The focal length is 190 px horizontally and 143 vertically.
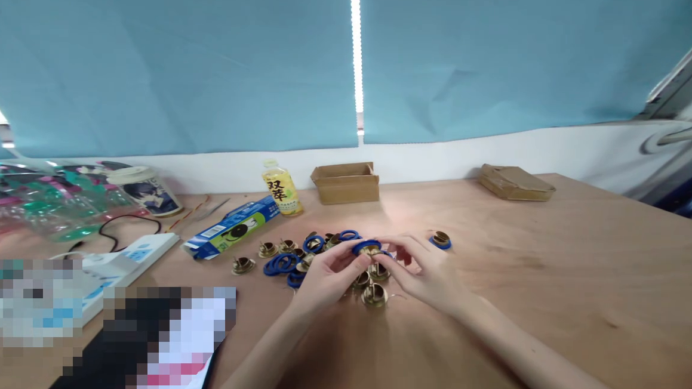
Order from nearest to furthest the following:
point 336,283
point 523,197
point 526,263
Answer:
point 336,283, point 526,263, point 523,197

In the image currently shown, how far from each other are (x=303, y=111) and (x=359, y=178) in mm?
285

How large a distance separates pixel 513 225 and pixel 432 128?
0.414 metres

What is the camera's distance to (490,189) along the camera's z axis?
0.543m

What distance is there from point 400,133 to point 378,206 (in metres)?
0.305

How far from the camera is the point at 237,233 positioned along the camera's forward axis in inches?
18.45

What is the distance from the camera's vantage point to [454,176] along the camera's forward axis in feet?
2.058

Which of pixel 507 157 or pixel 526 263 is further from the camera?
pixel 507 157

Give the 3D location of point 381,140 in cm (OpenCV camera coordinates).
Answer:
(11.2, -22.7, 57.6)

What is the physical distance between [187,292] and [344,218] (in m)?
0.351

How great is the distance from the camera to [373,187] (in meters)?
0.523

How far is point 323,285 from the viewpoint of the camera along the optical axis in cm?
22.6

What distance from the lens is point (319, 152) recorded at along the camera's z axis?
622mm

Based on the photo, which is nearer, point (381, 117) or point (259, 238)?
point (259, 238)

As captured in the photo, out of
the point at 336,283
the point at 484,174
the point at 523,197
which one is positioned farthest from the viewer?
the point at 484,174

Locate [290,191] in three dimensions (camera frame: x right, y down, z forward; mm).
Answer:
(-139, -11, 490)

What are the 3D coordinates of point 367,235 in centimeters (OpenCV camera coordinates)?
(5.2, 12.6, 43.7)

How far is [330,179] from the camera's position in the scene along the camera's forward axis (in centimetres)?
49.8

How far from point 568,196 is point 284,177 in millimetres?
806

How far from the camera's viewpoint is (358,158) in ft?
2.012

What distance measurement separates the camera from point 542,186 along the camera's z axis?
0.448 metres

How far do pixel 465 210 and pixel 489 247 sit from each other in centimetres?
14.8

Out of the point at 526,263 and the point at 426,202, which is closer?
the point at 526,263
